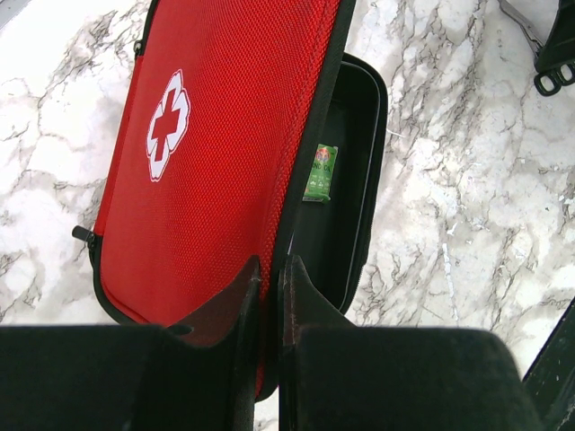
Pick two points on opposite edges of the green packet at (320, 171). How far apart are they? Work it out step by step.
True size ~ 5.9 cm
Endpoints: (315, 201), (325, 146)
Size in the image = sqrt((325 - 315)**2 + (201 - 146)**2) = 56 px
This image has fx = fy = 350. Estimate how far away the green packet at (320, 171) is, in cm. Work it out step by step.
Distance from the camera = focal length * true size / size in the image = 350 * 5.9 / 56 = 36.9 cm
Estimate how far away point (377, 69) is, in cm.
41.8
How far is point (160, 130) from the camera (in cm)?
20.9
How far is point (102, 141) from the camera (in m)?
0.38
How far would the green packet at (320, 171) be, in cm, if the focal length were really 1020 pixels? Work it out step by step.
Distance from the camera = focal length * true size / size in the image = 1020 * 5.9 / 56 = 107.5 cm
